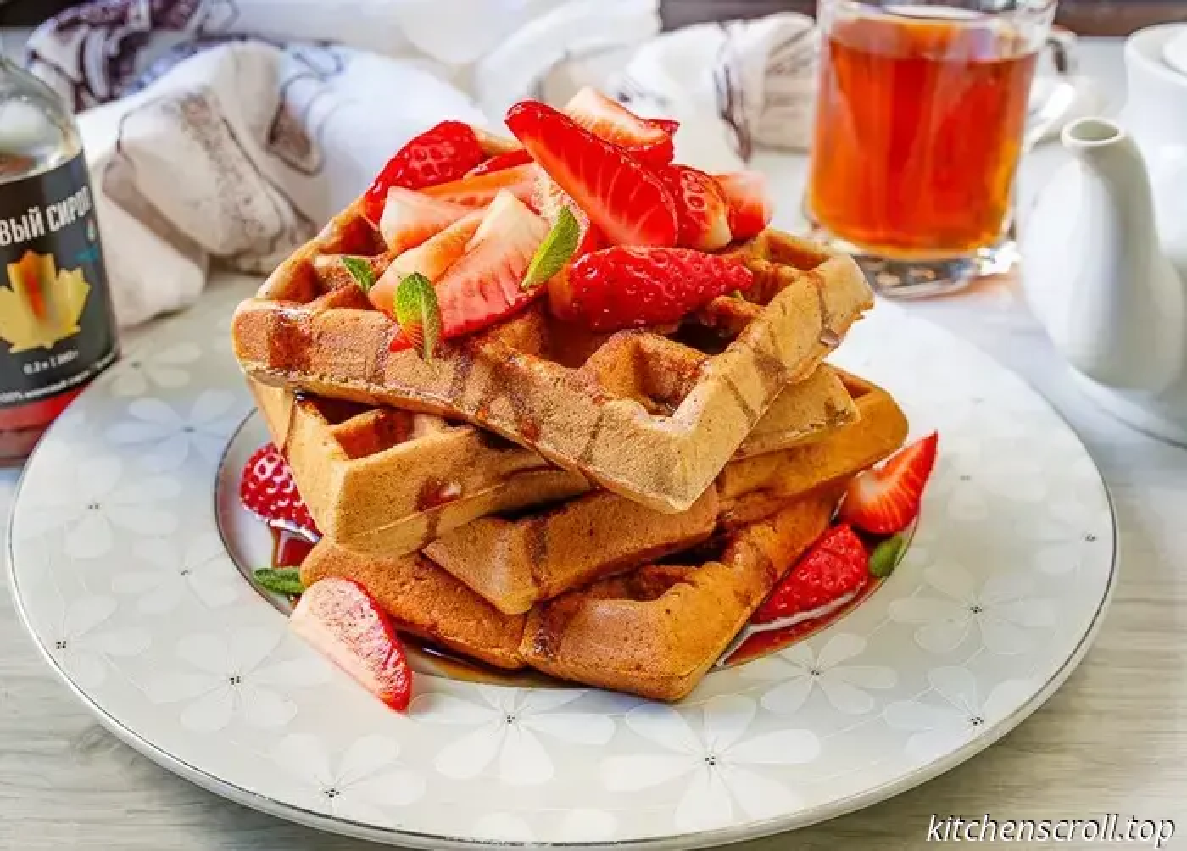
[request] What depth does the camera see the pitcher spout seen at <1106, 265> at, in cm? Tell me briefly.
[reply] Looking through the camera, the pitcher spout seen at <1106, 265> is about 58 cm away.
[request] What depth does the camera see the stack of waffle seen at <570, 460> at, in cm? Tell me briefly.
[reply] Looking through the camera, the stack of waffle seen at <570, 460> is about 48 cm away.
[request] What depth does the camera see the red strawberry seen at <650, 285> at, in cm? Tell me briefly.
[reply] Looking through the camera, the red strawberry seen at <650, 285> is about 50 cm away.
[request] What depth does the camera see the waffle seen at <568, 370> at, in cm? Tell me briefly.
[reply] Looking through the camera, the waffle seen at <568, 370> is about 49 cm away.
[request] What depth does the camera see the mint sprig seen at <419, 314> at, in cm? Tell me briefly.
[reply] Looking through the camera, the mint sprig seen at <419, 314> is about 49 cm away.
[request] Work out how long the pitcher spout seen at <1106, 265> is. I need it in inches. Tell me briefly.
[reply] Taking its longest dimension, the pitcher spout seen at <1106, 265> measures about 3 in.
